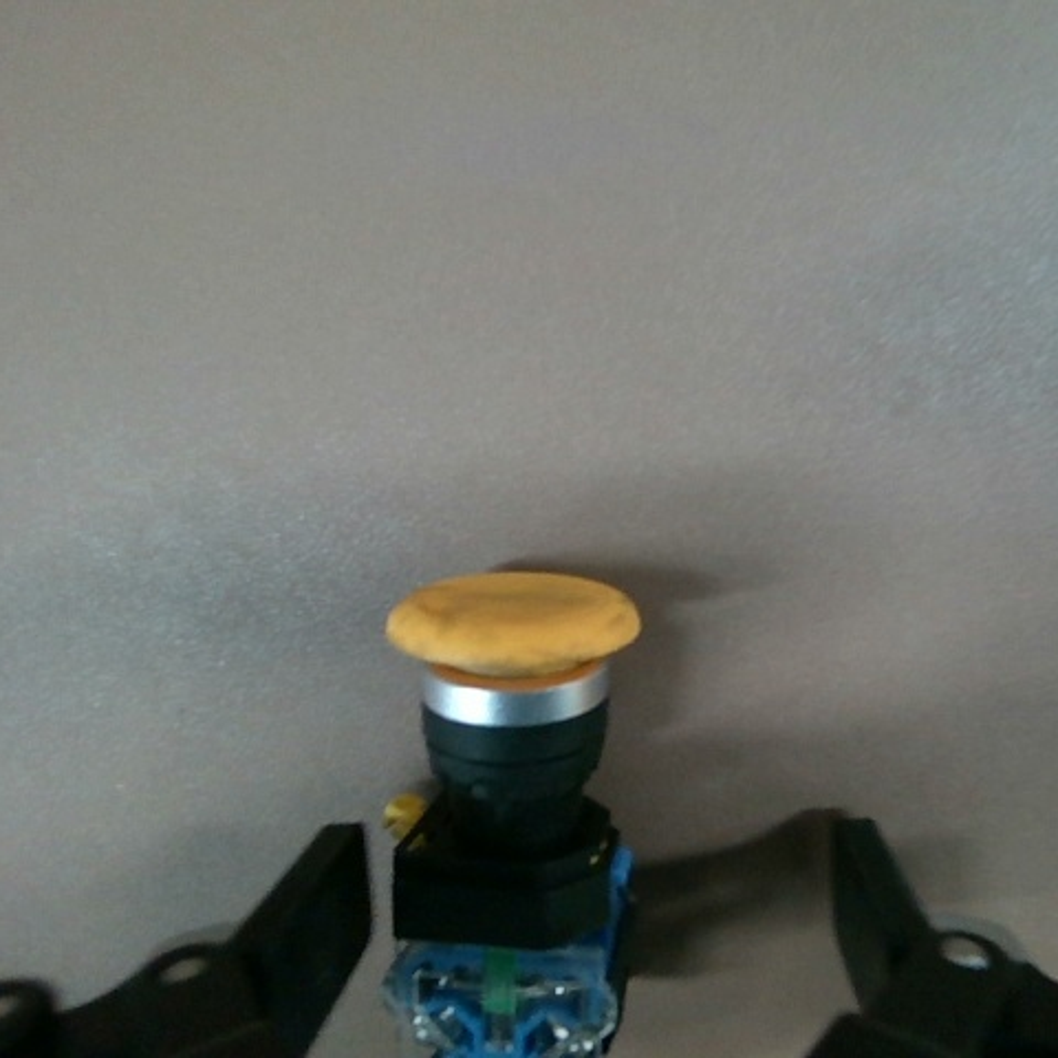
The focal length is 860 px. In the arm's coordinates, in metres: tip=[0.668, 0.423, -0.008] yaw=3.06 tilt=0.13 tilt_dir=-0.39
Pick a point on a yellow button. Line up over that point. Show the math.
Yellow button: pixel (508, 627)
Spot straight below the gripper: (601, 842)
Error right in the image ≈ -0.007 m
Error up in the image ≈ 0.049 m
Image right, in the arm's axes = (cos(yaw), sin(yaw)) = (cos(3.06), sin(3.06)) = (-0.997, 0.082)
Image up, in the arm's axes = (-sin(yaw), cos(yaw)) = (-0.082, -0.997)
Move = error right × image right + error up × image up = -0.007 × (-0.997, 0.082) + 0.049 × (-0.082, -0.997) = (0.003, -0.049) m
New position = tip + move = (0.668, 0.423) + (0.003, -0.049) = (0.671, 0.374) m
Distance to move = √(0.003² + (-0.049)²) = 0.049 m
Lined up before moving (within 0.02 m)? 0.049 ≥ 0.02, so no
